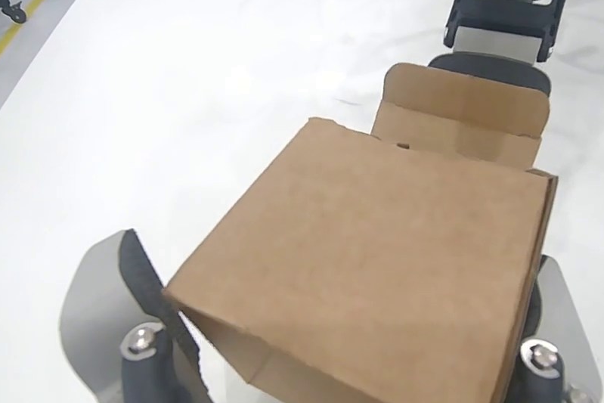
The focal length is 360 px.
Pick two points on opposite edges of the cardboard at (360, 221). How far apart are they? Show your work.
Physical size ≈ 8.4 cm
Edges: (263, 172), (526, 307)
Apparent size = √((526 − 263)² + (307 − 172)²) = 296 px
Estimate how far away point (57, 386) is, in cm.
16.8
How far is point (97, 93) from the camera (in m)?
0.28
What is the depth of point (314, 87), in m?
0.26
